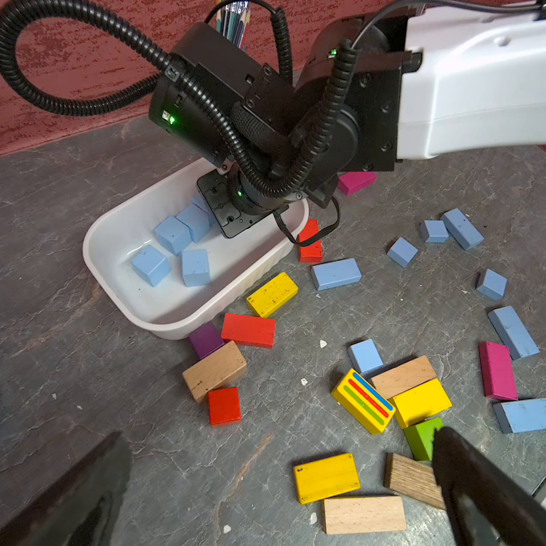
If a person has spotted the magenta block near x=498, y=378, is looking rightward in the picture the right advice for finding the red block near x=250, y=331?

no

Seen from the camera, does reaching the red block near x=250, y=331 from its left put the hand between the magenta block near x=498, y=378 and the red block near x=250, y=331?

no

